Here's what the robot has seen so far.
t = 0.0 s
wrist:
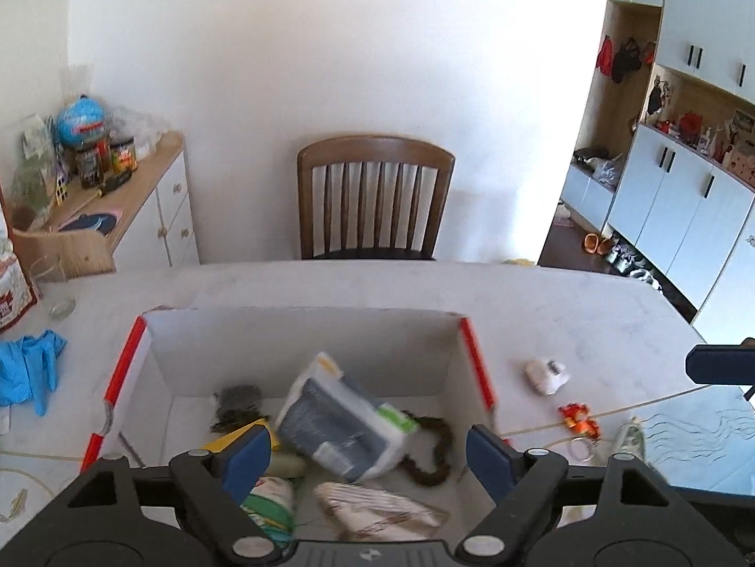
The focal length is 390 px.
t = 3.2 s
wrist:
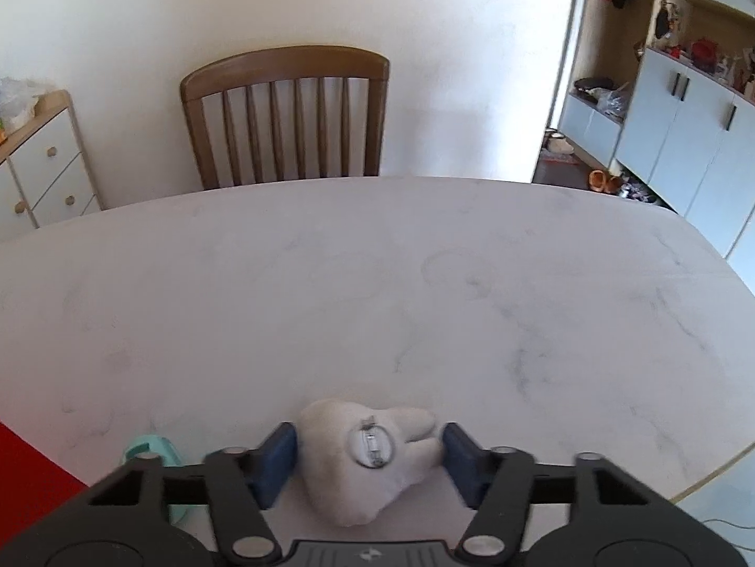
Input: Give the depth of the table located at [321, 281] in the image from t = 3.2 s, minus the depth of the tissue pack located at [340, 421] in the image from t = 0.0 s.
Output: -2.7 inches
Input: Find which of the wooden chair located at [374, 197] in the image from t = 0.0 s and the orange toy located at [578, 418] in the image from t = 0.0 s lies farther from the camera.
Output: The wooden chair
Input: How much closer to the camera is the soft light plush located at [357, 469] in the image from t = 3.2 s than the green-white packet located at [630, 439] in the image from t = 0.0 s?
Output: 8.7 inches
